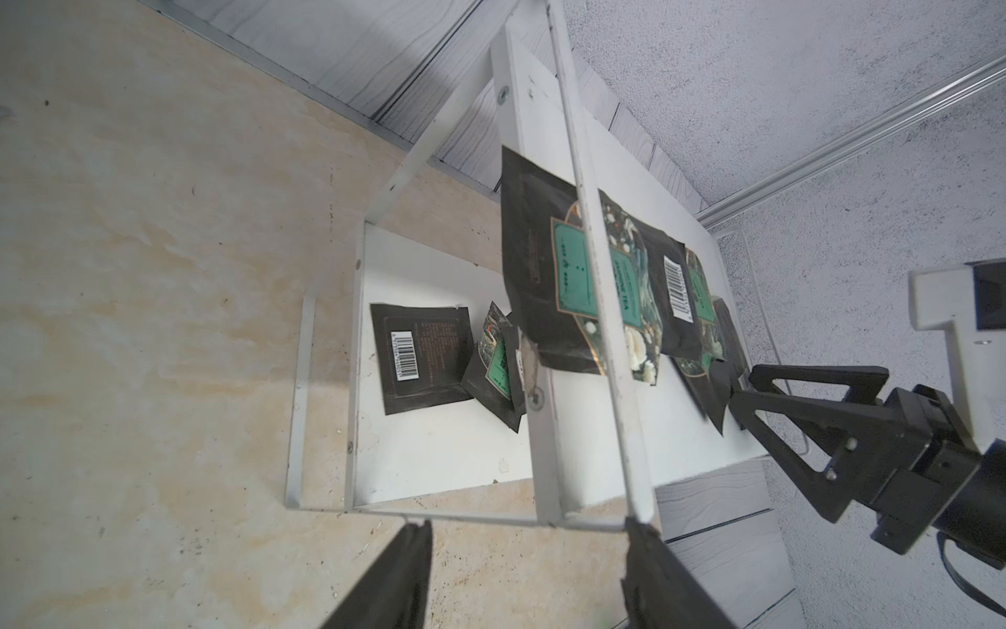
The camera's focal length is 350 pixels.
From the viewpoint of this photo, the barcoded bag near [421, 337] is 28.3 centimetres away.
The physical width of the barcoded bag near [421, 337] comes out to 8.2 centimetres.
